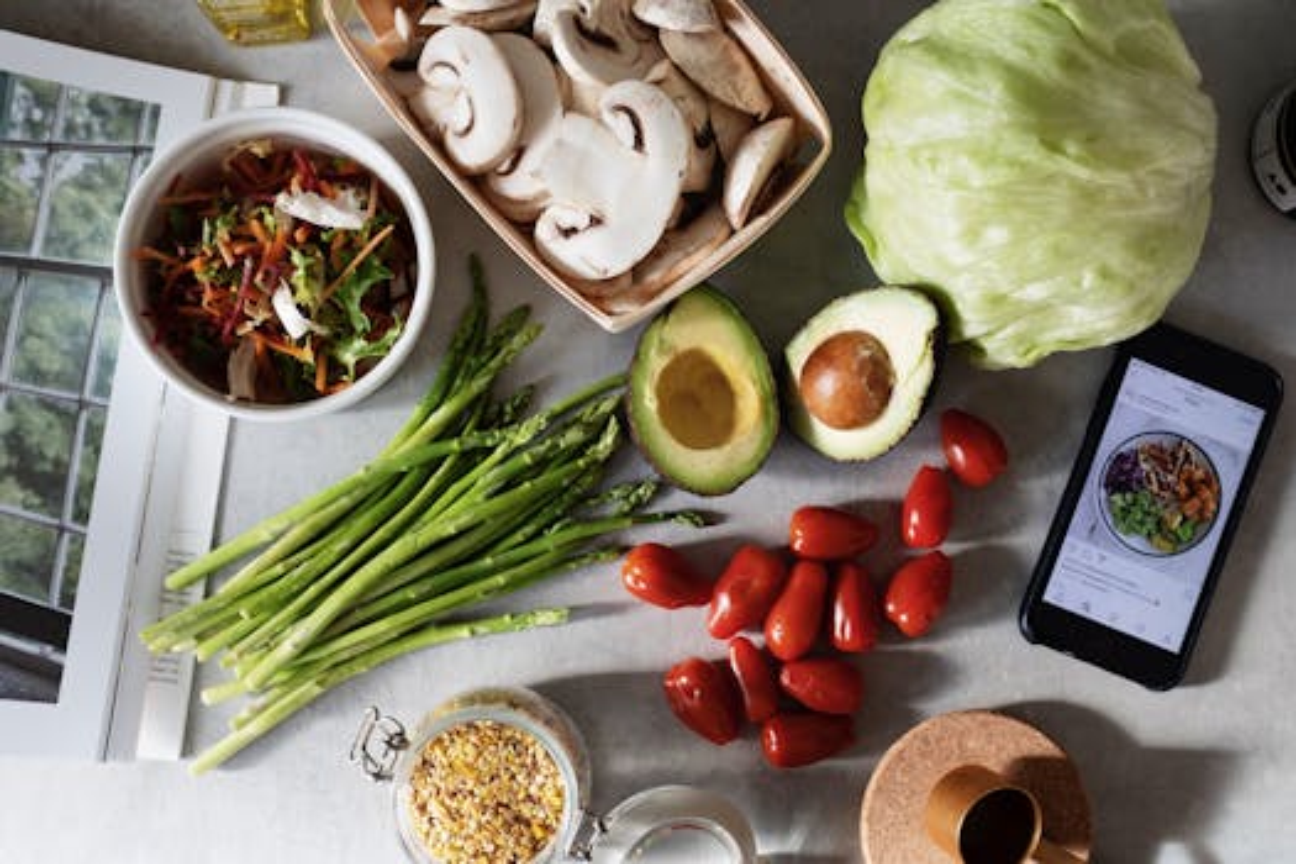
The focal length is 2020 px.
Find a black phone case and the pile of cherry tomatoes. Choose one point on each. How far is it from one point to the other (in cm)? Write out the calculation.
Black phone case: at (1089, 630), depth ≈ 83.9 cm
Pile of cherry tomatoes: at (810, 608), depth ≈ 81.7 cm
Difference in the image plane ≈ 11.8 cm
Depth difference = 83.9 − 81.7 = 2.2 cm
Straight-line distance = √(difference in the image plane² + depth difference²) = √(11.8² + 2.2²) = 12.0 cm
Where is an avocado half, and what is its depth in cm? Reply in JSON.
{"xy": [702, 393], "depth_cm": 80.6}
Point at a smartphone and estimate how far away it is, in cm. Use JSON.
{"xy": [1151, 504], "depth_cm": 84.0}
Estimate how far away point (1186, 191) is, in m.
0.741
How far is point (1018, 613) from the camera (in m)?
0.842
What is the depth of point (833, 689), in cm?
81.8
